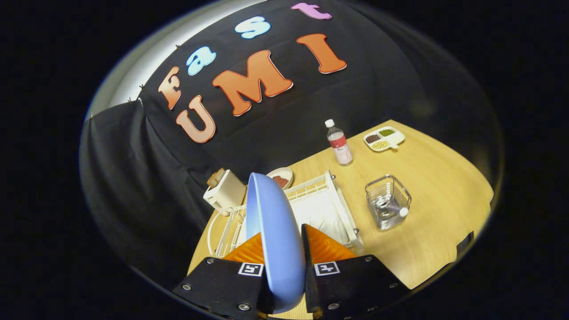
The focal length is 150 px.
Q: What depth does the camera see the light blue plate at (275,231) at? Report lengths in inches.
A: approx. 3.5 in
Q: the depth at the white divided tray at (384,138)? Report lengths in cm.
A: approx. 50.7 cm
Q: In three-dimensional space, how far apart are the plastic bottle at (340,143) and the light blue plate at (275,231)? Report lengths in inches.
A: approx. 17.4 in
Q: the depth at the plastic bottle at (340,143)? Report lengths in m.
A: approx. 0.467 m
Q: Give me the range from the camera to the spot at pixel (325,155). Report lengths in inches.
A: approx. 27.9 in
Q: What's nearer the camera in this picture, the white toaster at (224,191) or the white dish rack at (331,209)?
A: the white dish rack
